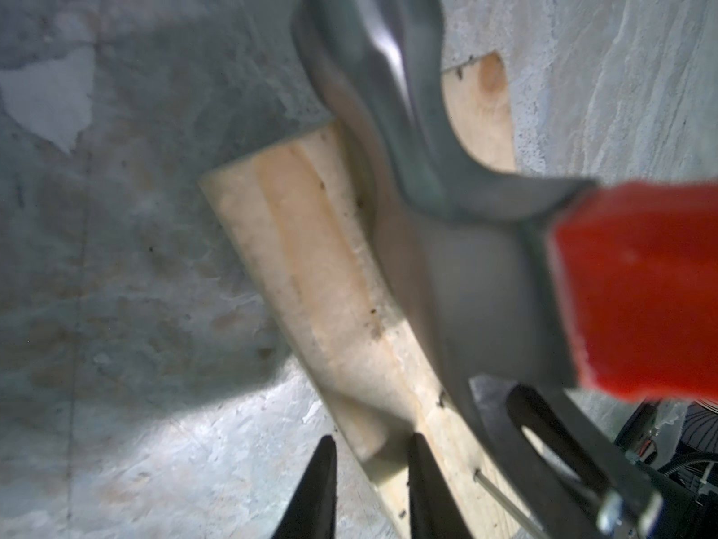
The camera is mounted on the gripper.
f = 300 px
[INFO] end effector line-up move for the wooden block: left by 1.7 cm, up by 7.2 cm
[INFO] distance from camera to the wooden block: 6.5 cm
